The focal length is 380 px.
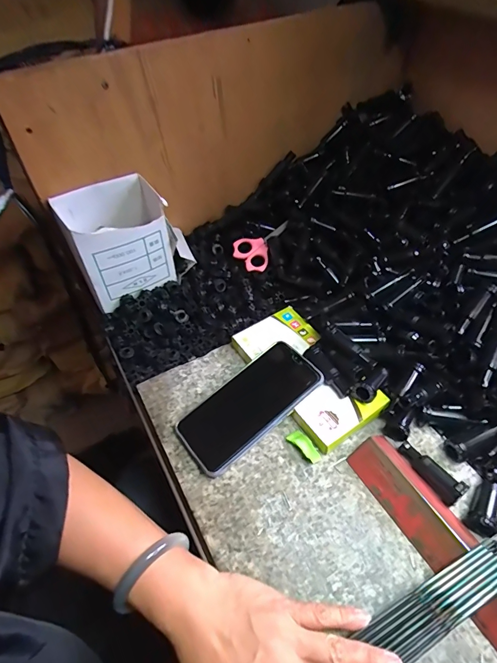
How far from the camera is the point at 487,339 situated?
1.349ft

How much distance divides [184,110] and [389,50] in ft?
1.218

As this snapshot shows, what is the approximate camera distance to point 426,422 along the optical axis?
406mm

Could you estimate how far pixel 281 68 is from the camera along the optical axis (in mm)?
532

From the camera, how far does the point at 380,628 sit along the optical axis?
0.954 ft

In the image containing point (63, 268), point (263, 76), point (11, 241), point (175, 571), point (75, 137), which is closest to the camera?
point (175, 571)

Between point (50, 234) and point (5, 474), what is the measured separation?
685 mm

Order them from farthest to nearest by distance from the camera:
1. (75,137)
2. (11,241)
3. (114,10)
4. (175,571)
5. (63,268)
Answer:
(63,268) > (11,241) > (75,137) > (114,10) > (175,571)

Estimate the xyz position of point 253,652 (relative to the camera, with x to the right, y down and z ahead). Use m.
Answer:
(0.003, 0.223, 0.267)

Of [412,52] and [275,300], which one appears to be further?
[412,52]

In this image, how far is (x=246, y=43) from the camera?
48.3 centimetres

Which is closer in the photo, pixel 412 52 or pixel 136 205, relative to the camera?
pixel 136 205

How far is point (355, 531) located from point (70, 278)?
0.923 metres

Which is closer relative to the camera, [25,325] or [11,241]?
[11,241]

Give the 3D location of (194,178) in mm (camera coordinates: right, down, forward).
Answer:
(-82, -233, 582)

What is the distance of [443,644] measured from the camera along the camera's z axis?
11.49 inches

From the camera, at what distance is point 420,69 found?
613 mm

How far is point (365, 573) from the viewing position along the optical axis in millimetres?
325

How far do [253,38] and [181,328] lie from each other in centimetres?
38.4

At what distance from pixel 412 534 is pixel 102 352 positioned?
1.130 m

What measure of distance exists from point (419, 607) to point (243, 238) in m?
0.481

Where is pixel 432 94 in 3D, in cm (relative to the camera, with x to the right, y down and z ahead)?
(29.7, -38.3, 62.0)

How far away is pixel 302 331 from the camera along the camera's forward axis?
1.598 feet
